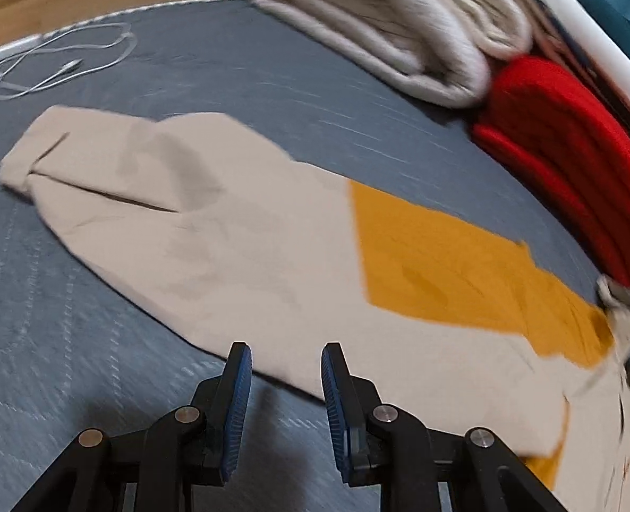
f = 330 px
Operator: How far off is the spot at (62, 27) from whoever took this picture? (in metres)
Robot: 0.326
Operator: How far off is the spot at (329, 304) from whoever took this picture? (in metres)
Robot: 0.209
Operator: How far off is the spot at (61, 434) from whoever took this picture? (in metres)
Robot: 0.112
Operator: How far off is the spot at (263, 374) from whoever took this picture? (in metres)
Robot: 0.178
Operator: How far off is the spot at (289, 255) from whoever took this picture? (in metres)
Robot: 0.218
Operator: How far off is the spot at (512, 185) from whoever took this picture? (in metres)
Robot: 0.505
